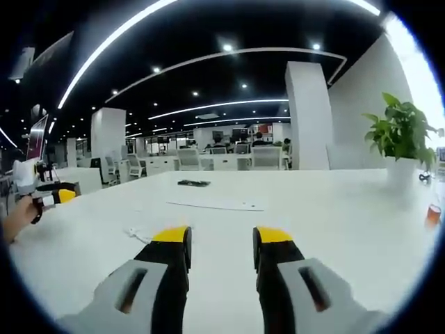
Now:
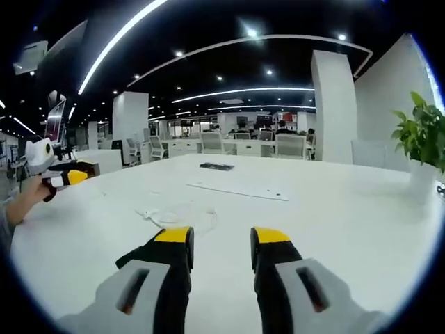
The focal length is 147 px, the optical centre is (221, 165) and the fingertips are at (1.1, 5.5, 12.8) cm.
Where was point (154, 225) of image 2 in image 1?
[139, 241]
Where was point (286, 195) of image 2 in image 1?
[262, 206]
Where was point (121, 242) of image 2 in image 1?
[108, 260]
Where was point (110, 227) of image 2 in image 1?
[98, 245]
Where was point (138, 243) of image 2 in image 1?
[126, 258]
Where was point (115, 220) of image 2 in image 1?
[102, 239]
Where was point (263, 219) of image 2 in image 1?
[241, 230]
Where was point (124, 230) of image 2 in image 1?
[111, 248]
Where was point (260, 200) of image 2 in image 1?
[237, 213]
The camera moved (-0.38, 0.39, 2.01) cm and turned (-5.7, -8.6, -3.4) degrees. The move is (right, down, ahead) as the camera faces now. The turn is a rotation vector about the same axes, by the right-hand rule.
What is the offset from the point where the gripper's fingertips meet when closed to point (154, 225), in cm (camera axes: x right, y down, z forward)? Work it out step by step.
Match in image 1: (139, 241)
Lens distortion: too large to triangulate
Depth: about 21.7 cm
Right of the camera: about -11.6 cm
Down from the camera: about 10.4 cm
From the fingertips = (right, down, depth) - fingertips = (-11.6, 10.4, 21.7) - (1.1, 5.5, 12.8) = (-12.7, 4.9, 8.9) cm
Between the fingers? no
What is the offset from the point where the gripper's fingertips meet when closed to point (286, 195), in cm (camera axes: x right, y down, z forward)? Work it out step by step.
Match in image 1: (262, 206)
Lens distortion: small
Corrected for the turn = (262, 206) rotated by (5.7, 8.6, 3.4) degrees = (283, 195)
Parallax in x = 283 - 286 = -3 px, too small to triangulate
Depth: about 33.6 cm
Right of the camera: about 16.2 cm
Down from the camera: about 7.6 cm
From the fingertips = (right, down, depth) - fingertips = (16.2, 7.6, 33.6) - (1.1, 5.5, 12.8) = (15.1, 2.1, 20.8) cm
Between the fingers? no
